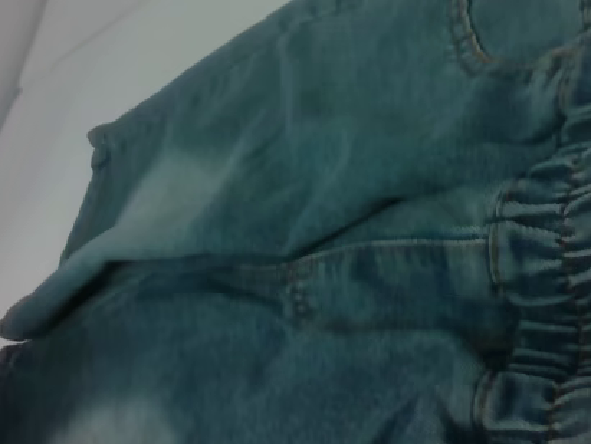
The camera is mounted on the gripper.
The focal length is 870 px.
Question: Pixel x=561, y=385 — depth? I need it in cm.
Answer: around 24.1 centimetres

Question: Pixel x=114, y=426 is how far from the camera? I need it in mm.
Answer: around 474 millimetres

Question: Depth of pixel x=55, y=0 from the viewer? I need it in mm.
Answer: around 1021 millimetres

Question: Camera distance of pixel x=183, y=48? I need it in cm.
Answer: around 63.0 centimetres

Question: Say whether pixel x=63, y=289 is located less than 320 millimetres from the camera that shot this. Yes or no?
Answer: no

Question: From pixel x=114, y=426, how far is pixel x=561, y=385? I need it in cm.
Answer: around 29.5 centimetres

